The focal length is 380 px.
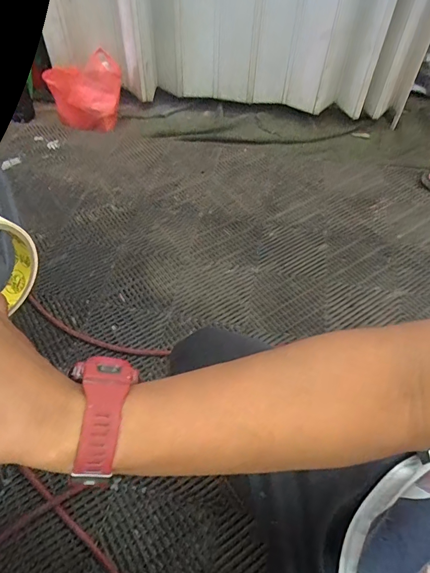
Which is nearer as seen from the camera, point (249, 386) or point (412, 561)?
point (249, 386)

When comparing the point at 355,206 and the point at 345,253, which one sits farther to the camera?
the point at 355,206

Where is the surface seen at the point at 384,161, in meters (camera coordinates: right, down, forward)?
(0.647, -0.476, 1.444)

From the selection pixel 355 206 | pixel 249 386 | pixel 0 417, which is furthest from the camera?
pixel 355 206

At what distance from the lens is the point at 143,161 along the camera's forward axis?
54.37 inches

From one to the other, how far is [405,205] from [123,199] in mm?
935

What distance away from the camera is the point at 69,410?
219 mm

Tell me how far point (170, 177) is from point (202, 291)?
52.1cm

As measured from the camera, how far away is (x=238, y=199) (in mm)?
1257

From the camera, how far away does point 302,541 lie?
37.9 centimetres

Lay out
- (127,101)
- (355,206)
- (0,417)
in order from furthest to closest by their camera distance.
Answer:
1. (127,101)
2. (355,206)
3. (0,417)

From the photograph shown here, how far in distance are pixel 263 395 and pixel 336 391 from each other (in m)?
0.046

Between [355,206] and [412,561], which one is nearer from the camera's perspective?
[412,561]

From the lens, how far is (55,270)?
1.070 metres

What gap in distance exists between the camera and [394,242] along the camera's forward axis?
1153 mm

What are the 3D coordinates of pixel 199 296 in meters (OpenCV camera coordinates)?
(-0.043, 0.027, 1.020)

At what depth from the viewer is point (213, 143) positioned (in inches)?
57.61

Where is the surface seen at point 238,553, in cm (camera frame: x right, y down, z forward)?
(4.2, 46.8, 66.6)

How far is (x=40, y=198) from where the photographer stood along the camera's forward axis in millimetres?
1251

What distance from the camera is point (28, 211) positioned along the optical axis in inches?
47.94

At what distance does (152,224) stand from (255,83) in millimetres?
855

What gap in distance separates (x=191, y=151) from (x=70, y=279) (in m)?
0.690

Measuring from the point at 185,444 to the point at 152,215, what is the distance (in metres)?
1.057
